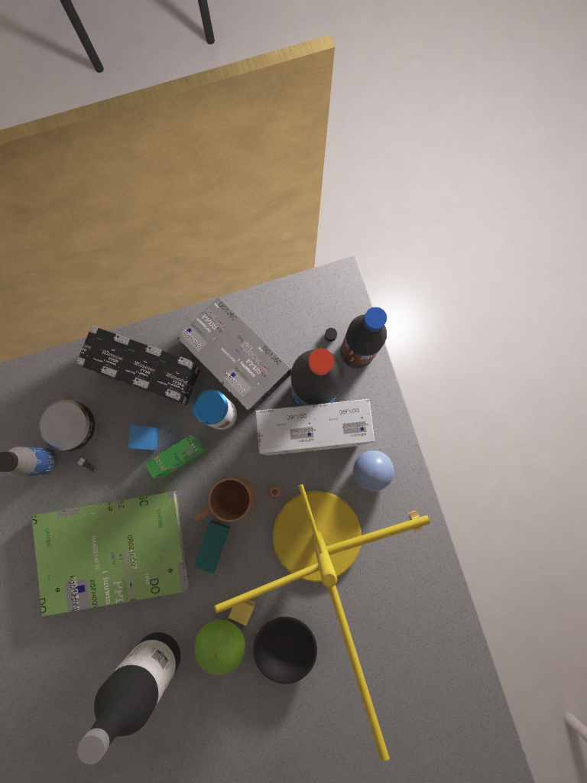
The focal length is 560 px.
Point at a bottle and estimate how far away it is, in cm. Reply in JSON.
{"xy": [316, 378], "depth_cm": 71.5}
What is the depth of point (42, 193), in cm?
89.4
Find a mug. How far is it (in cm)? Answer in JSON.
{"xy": [229, 499], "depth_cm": 94.5}
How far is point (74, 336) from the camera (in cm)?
159.5
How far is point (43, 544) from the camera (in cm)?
91.5
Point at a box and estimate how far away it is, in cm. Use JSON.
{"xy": [174, 456], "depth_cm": 88.6}
